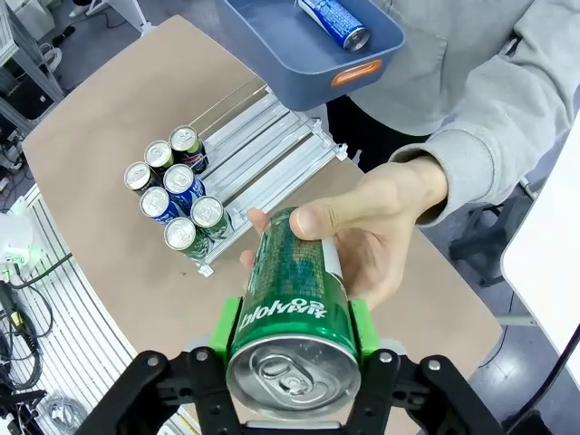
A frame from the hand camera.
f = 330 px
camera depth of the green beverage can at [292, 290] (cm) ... 12.0
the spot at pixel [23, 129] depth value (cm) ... 139.5
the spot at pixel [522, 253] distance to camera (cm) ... 63.2
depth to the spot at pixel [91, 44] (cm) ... 179.0
